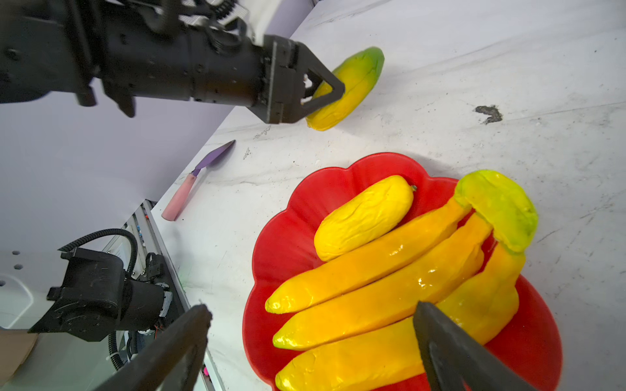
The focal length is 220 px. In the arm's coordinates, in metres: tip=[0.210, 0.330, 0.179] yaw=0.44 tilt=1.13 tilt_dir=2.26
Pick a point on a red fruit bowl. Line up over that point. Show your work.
Red fruit bowl: at (527, 344)
Where the gripper would land: (375, 330)
Offset right in the image ≈ 0.095 m
Offset up in the image ≈ -0.012 m
Image right, in the arm's axes = (cos(yaw), sin(yaw)) = (cos(0.44), sin(0.44)) = (0.905, 0.426)
Image up, in the arm's axes = (-sin(yaw), cos(yaw)) = (-0.426, 0.905)
Move = offset right × image right + offset up × image up = 0.095 × (0.905, 0.426) + (-0.012) × (-0.426, 0.905) = (0.091, 0.030) m
Target = tip + move = (0.210, 0.330) + (0.091, 0.030) = (0.301, 0.360) m
Distance to move = √(0.091² + 0.030²) = 0.096 m
Lined up to begin with (within 0.02 m)? 0.096 ≥ 0.02, so no
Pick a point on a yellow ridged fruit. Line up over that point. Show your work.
Yellow ridged fruit: at (366, 217)
Where the gripper would land: (375, 330)
Offset right in the image ≈ 0.010 m (as if seen from straight overhead; perspective puts the point's pixel left of the landing spot)
Offset up in the image ≈ 0.088 m
Image right, in the arm's axes = (cos(yaw), sin(yaw)) = (cos(0.44), sin(0.44)) = (0.905, 0.426)
Image up, in the arm's axes = (-sin(yaw), cos(yaw)) = (-0.426, 0.905)
Move = offset right × image right + offset up × image up = 0.010 × (0.905, 0.426) + 0.088 × (-0.426, 0.905) = (-0.028, 0.084) m
Target = tip + move = (0.210, 0.330) + (-0.028, 0.084) = (0.182, 0.414) m
Distance to move = √((-0.028)² + 0.084²) = 0.089 m
Lined up to begin with (within 0.02 m)? 0.089 ≥ 0.02, so no
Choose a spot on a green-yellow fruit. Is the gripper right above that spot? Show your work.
Green-yellow fruit: at (357, 72)
Where the gripper would land: (375, 330)
Offset right in the image ≈ 0.038 m (as if seen from straight overhead; perspective puts the point's pixel left of the landing spot)
Offset up in the image ≈ 0.240 m
Image right, in the arm's axes = (cos(yaw), sin(yaw)) = (cos(0.44), sin(0.44)) = (0.905, 0.426)
Image up, in the arm's axes = (-sin(yaw), cos(yaw)) = (-0.426, 0.905)
Move = offset right × image right + offset up × image up = 0.038 × (0.905, 0.426) + 0.240 × (-0.426, 0.905) = (-0.068, 0.233) m
Target = tip + move = (0.210, 0.330) + (-0.068, 0.233) = (0.142, 0.563) m
Distance to move = √((-0.068)² + 0.233²) = 0.243 m
Lined up (within 0.02 m)? 0.243 ≥ 0.02, so no
